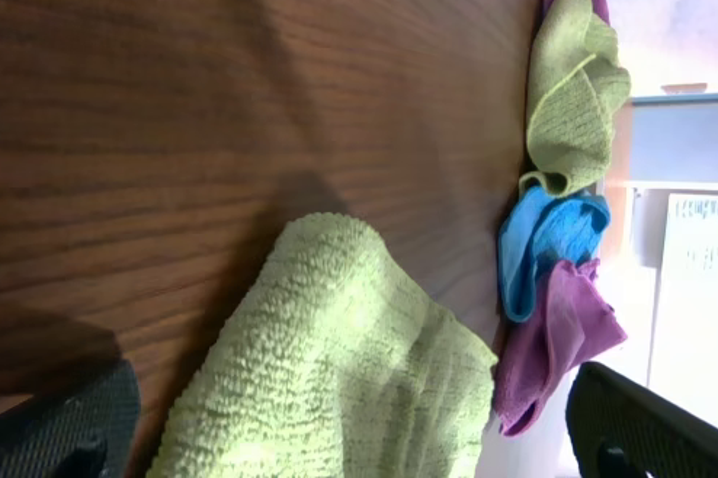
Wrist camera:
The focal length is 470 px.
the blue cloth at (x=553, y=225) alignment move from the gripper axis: 0.185 meters right, 0.121 meters down.
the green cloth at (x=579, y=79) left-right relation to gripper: Right.
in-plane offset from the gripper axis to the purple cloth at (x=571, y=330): 0.206 meters right, 0.211 meters down.
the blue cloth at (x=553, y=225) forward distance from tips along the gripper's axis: 0.307 meters.
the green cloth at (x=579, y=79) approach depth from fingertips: 0.334 meters.
